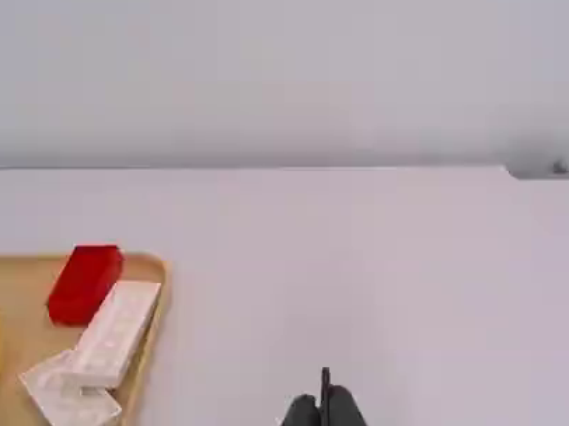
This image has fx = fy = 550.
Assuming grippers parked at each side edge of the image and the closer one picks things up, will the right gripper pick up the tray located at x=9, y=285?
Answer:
no
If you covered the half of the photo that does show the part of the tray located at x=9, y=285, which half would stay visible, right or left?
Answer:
right
